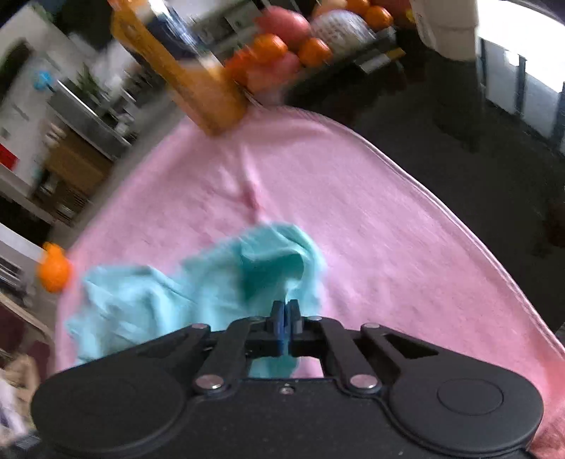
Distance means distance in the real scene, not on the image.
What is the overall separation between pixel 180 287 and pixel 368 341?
195 mm

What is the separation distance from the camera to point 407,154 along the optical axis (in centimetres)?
20.8

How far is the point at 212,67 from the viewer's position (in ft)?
0.94

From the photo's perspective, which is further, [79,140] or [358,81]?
[79,140]

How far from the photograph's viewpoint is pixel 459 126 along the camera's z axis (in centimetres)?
19.4

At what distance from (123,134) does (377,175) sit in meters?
2.31

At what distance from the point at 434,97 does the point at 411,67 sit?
8.0 cm

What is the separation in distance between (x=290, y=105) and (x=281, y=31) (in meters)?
0.11

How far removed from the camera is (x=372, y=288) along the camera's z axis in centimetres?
17.6

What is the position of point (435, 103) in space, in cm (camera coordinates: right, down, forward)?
(15.7, -14.9, 21.7)

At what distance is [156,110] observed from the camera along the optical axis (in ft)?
6.08

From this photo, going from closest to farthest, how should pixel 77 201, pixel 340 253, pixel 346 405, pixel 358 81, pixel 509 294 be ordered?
pixel 346 405 → pixel 509 294 → pixel 340 253 → pixel 358 81 → pixel 77 201

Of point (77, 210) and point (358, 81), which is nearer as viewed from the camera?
point (358, 81)

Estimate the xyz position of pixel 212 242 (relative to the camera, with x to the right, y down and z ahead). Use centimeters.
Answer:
(-7.9, -0.2, 27.0)

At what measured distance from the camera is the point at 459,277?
14.8 centimetres

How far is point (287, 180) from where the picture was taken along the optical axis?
25.8 cm

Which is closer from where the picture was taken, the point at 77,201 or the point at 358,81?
the point at 358,81

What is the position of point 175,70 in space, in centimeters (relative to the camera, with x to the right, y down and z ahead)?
(-14.6, -22.6, 26.2)

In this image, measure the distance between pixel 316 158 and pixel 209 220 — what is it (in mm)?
137

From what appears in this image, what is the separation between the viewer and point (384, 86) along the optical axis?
26.2 cm

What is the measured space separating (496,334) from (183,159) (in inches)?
17.92

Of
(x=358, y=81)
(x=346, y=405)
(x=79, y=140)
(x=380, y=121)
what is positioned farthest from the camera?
(x=79, y=140)

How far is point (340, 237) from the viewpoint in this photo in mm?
205
